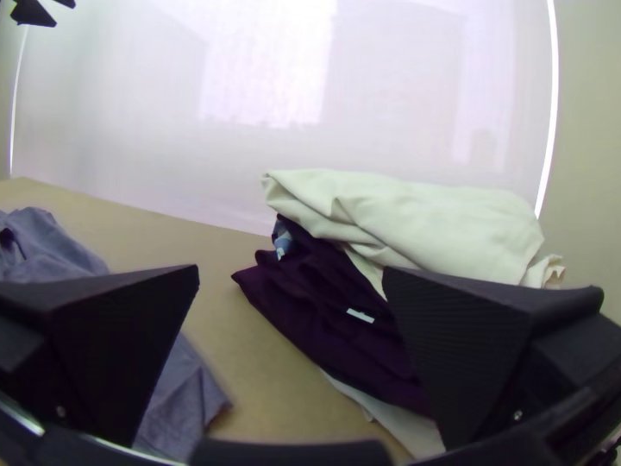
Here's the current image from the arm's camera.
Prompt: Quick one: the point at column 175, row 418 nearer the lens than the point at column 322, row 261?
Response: Yes

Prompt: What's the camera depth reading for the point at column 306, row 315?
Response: 29.0 centimetres

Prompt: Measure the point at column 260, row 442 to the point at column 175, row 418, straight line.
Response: 6.5 centimetres

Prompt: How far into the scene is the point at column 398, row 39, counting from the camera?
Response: 54.4 centimetres

